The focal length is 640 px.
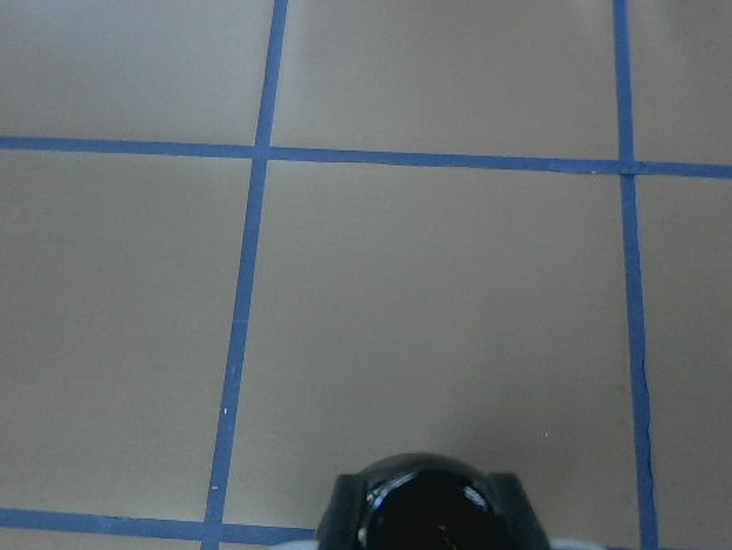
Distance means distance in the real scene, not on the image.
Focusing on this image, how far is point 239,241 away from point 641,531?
292 mm

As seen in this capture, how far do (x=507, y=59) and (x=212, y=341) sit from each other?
0.914ft

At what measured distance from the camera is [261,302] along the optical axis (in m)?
0.398

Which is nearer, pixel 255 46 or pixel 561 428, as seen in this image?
pixel 561 428

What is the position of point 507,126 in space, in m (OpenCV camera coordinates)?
(0.096, -0.101, 0.432)

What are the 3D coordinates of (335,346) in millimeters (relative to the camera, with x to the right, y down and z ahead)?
(-18, 44, 387)

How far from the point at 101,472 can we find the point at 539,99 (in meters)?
0.365

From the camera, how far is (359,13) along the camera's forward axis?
18.38 inches

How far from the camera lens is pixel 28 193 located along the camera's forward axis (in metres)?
0.430

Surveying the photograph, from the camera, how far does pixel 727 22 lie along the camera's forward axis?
1.483ft

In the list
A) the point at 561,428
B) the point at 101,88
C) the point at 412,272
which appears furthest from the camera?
the point at 101,88

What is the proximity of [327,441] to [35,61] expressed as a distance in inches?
13.58

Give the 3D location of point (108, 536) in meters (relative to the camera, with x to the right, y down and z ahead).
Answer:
(-0.144, 0.147, 0.357)

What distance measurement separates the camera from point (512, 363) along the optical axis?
380mm

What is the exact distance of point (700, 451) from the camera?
0.359 metres

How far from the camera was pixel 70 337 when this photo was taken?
0.396 m

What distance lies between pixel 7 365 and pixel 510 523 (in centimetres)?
36.0

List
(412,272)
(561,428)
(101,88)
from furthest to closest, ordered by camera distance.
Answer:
(101,88)
(412,272)
(561,428)

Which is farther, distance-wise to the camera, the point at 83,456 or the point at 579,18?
the point at 579,18

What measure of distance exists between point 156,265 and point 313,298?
104 millimetres

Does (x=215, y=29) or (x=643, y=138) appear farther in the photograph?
(x=215, y=29)

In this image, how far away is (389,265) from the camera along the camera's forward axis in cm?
40.3

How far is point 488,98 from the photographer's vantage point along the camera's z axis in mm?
439
